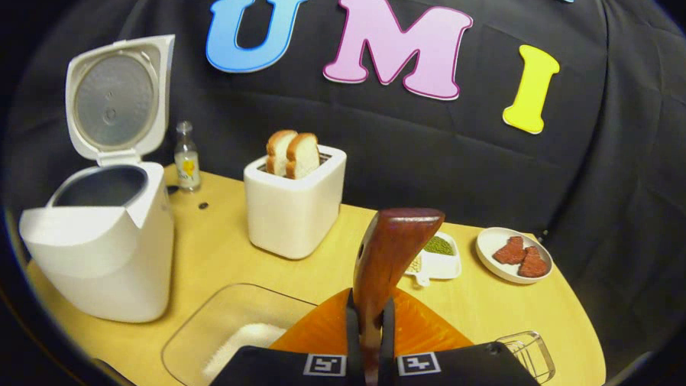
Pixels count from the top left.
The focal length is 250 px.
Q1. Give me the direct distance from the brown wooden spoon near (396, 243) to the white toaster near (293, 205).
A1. About 27.9 centimetres

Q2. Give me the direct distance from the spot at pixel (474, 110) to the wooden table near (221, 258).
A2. About 70.3 centimetres

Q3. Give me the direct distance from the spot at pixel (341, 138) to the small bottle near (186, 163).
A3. About 41.4 centimetres

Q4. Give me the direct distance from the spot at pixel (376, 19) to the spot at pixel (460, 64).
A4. About 25.6 centimetres

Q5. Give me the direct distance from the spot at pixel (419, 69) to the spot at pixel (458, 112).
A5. About 16.5 centimetres

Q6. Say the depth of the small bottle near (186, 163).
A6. About 50.9 centimetres

